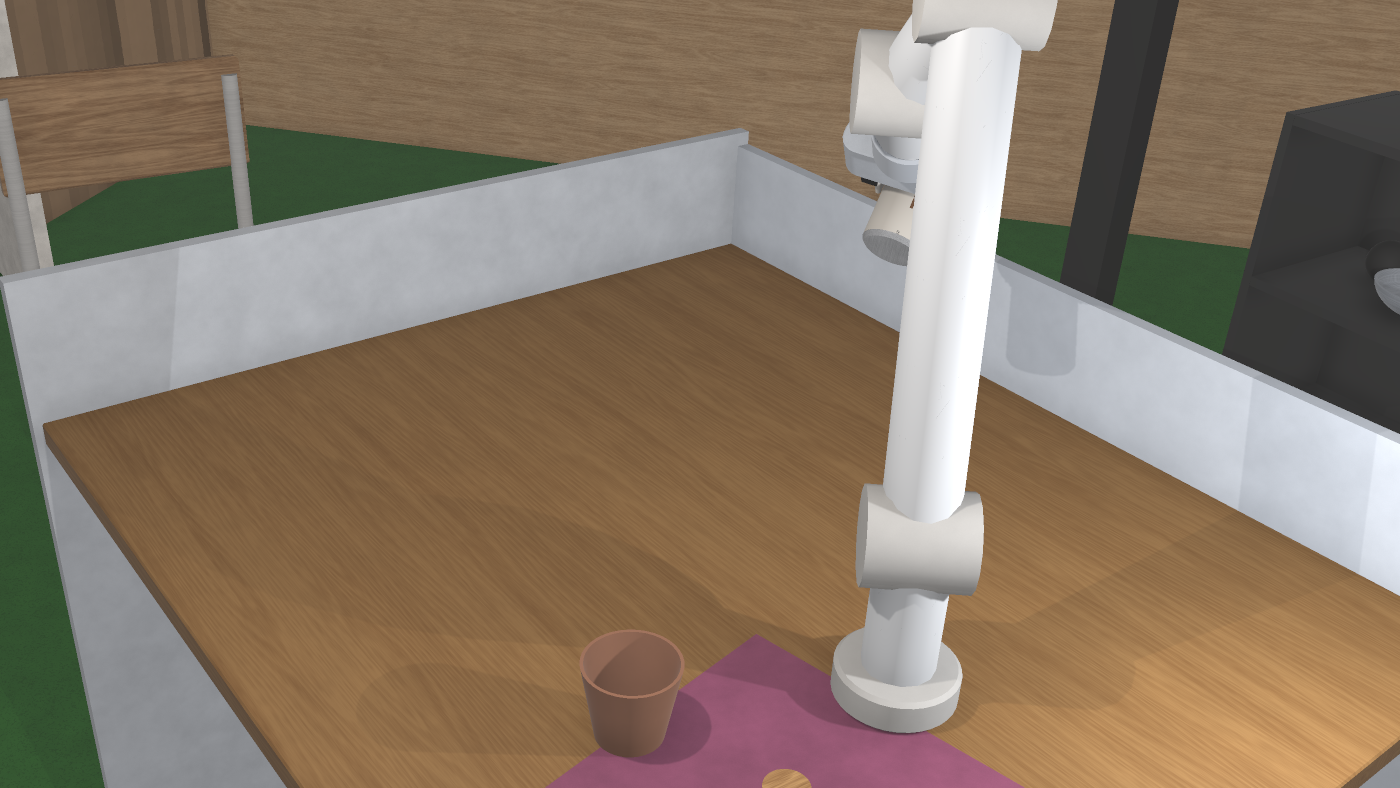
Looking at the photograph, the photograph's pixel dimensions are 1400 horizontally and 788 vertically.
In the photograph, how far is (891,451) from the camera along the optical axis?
3.758ft

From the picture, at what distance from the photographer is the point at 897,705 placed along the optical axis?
1197mm

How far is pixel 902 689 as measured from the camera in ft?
3.978

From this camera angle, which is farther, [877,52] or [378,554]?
[378,554]

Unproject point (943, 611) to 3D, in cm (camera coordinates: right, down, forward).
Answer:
(21.1, 18.8, 119.5)

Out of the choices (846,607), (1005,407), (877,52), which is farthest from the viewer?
(1005,407)

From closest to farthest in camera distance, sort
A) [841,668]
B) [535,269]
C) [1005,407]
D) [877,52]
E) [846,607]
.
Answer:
[877,52] → [841,668] → [846,607] → [1005,407] → [535,269]

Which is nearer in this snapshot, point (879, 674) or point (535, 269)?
point (879, 674)

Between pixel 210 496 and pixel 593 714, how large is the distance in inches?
22.18

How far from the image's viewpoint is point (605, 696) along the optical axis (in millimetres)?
1128

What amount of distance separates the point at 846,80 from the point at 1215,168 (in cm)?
113.7

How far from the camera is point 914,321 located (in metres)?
1.104

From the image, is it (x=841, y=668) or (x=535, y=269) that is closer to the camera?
(x=841, y=668)

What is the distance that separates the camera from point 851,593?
54.71 inches

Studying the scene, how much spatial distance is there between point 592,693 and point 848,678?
0.235m

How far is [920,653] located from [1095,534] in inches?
15.62

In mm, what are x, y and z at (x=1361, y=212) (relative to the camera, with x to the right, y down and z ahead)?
(1037, -284, 2163)

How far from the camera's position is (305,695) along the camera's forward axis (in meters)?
1.216

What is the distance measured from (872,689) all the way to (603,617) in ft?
0.911

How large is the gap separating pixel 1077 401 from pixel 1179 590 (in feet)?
1.126

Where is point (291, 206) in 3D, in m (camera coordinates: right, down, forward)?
(-1.216, -0.558, 4.108)

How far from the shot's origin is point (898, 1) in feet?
13.444

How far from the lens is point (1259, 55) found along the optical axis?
3.963 metres
